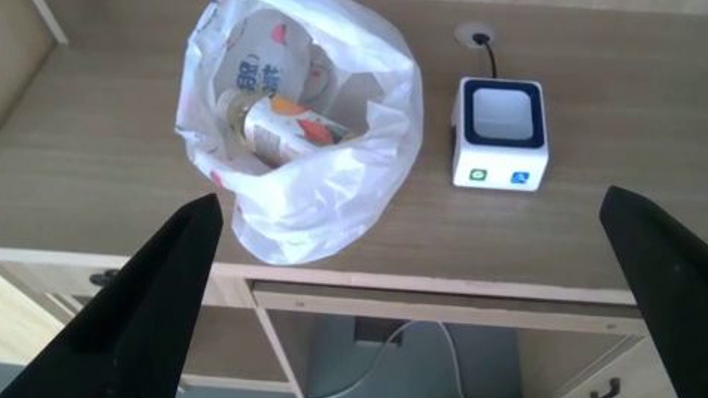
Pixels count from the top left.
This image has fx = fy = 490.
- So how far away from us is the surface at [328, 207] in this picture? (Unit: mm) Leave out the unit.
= 454
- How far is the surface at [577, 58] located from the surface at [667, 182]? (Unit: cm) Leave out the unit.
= 22.2
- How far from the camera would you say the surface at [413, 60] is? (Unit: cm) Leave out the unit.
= 55.7
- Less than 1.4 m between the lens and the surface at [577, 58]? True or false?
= true
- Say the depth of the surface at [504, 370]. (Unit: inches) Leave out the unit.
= 44.4
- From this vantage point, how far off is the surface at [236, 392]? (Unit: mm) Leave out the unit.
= 1103
